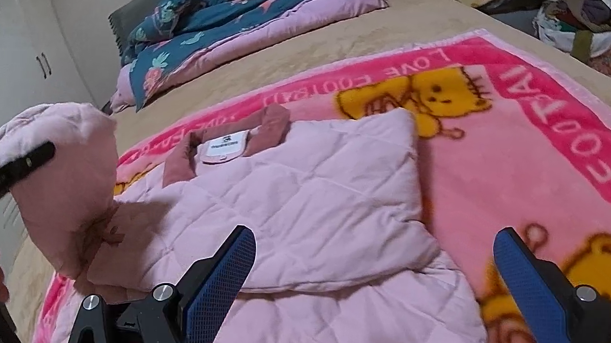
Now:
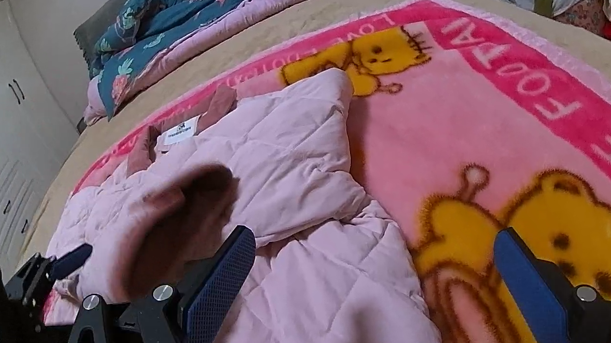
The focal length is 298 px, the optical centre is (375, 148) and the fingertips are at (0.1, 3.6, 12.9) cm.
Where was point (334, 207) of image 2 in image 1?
[411, 257]
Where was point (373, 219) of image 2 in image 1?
[446, 270]
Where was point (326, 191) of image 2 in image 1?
[405, 242]
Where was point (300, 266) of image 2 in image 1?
[378, 313]
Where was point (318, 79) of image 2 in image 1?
[388, 120]
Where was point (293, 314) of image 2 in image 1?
out of view
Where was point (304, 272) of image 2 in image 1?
[382, 320]
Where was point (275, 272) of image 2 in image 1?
[349, 316]
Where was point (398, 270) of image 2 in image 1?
[470, 321]
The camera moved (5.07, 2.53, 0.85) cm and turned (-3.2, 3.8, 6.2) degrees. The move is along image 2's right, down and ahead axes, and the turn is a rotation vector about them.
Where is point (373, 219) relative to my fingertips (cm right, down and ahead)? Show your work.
Same point in image 1: (446, 270)
Lens distortion: too large to triangulate
Depth: about 20.3 cm
Right of the camera: about -0.1 cm
Down from the camera: about 5.0 cm
Offset = (right, down, depth) - fingertips = (-0.1, 5.0, 20.3) - (0.1, 3.6, 12.9) = (-0.2, 1.4, 7.4) cm
Between the fingers? no
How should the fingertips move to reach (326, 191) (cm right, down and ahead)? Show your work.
Same point in image 1: (405, 242)
Lens distortion: small
Corrected for the turn = (405, 242) rotated by (3.2, -3.8, -6.2) degrees = (394, 221)
Shift in x = 394 - 326 = 68 px
Pixels from centre = 394 - 375 = 19 px
Depth = (focal length * move right - pixels from centre * move ahead) / shift = (298 * 5.07 - 19 * 0.85) / 68 = (1510.86 - 16.15) / 68 = 1494.71 / 68 = 22.0 cm
Right of the camera = (x - centre x) * depth / focal length = (326 - 375) * 22.0 / 298 = -3.6 cm
Down from the camera = (y - centre y) * depth / focal length = (191 - 148) * 22.0 / 298 = 3.2 cm
Offset = (right, down, depth) - fingertips = (-3.6, 3.2, 22.0) - (0.1, 3.6, 12.9) = (-3.7, -0.4, 9.1) cm
Between the fingers? no
